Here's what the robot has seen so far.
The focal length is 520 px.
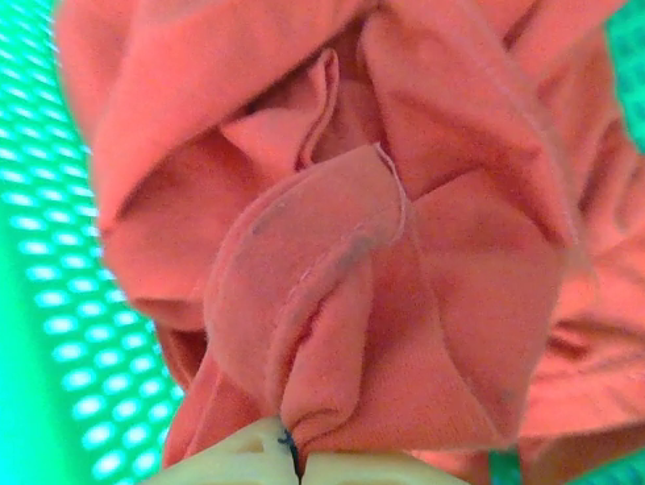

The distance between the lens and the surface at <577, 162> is 16 centimetres.
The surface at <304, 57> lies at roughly 14 centimetres from the camera.
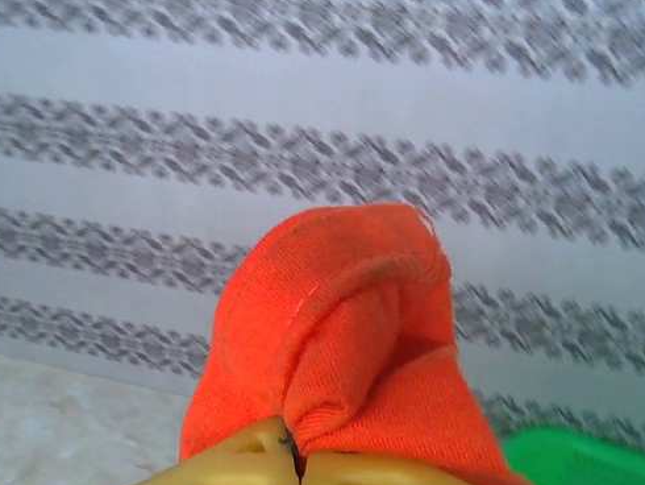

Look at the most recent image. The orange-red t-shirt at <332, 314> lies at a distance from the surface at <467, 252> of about 44 centimetres.
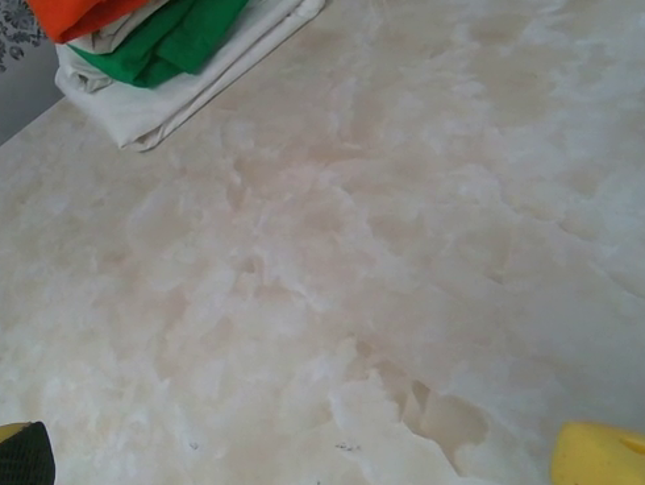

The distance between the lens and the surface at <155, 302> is 33 centimetres.
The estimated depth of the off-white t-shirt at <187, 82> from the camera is 44 centimetres.
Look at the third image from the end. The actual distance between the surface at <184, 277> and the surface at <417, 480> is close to 8 centimetres.
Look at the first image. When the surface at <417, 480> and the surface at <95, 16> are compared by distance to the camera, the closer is the surface at <417, 480>.
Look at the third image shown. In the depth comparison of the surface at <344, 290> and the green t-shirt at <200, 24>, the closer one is the surface at <344, 290>.
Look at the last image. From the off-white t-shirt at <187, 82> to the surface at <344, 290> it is 25 centimetres.
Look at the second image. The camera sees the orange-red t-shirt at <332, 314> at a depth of 8 centimetres.
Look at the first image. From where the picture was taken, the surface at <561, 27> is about 15 centimetres away.
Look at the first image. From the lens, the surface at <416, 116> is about 14 centimetres away.
